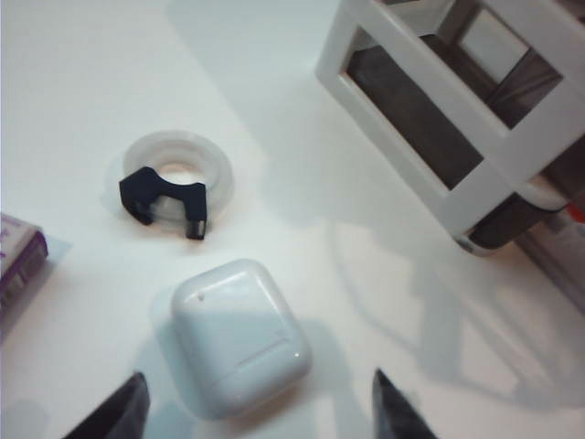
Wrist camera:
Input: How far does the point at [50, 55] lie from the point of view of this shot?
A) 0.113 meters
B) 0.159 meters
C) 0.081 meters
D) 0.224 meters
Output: D)
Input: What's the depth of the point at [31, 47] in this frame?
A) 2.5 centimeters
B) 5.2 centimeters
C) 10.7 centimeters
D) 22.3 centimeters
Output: D)
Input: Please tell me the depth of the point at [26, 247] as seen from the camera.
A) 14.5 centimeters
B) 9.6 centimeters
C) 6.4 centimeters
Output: A)
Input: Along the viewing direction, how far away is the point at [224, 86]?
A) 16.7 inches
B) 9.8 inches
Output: B)
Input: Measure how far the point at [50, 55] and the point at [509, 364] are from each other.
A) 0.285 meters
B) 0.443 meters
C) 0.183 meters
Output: A)
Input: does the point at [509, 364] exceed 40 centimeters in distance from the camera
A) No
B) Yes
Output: A)
